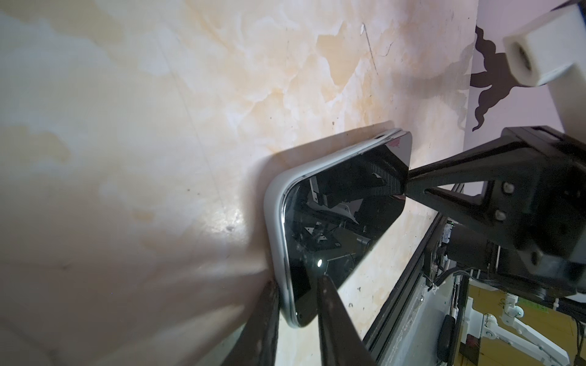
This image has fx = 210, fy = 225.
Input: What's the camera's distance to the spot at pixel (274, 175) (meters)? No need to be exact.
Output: approximately 0.09 m
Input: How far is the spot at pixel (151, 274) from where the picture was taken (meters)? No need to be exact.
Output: approximately 0.06 m
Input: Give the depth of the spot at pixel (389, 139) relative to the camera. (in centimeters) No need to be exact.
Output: approximately 14 cm
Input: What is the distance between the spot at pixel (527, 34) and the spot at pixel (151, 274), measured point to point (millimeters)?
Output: approximately 208 mm
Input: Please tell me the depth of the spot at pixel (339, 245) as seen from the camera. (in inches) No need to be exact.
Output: approximately 4 in
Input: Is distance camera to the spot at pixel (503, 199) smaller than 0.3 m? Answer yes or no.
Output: yes
